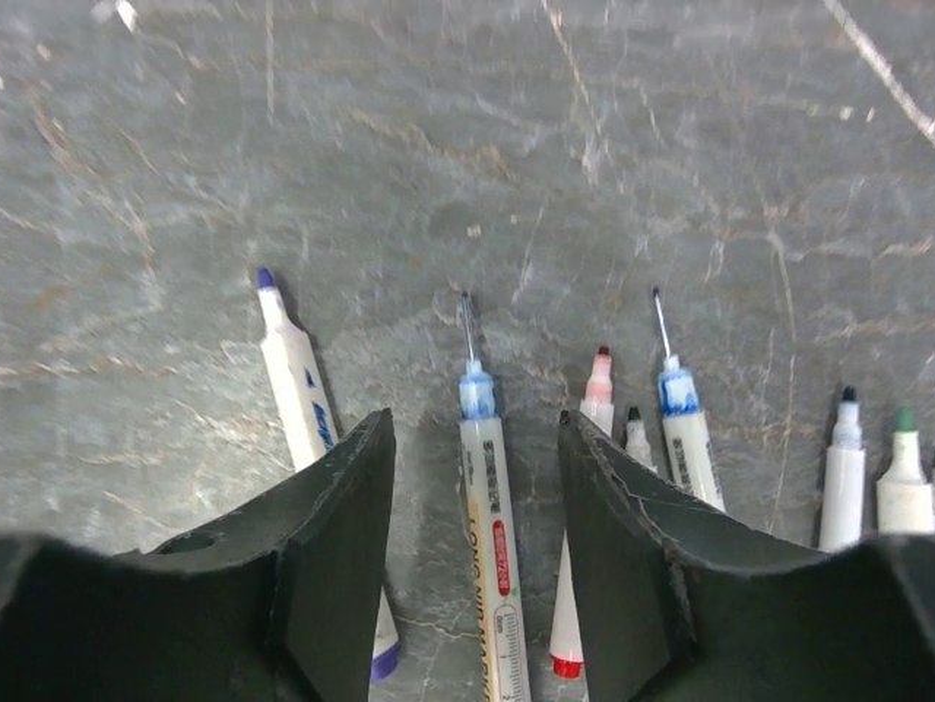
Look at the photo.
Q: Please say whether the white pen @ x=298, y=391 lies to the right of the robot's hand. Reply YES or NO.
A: NO.
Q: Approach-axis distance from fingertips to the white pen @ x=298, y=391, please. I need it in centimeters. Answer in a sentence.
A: Measured along the approach axis, the fingertips are short of the white pen @ x=298, y=391 by 1.5cm.
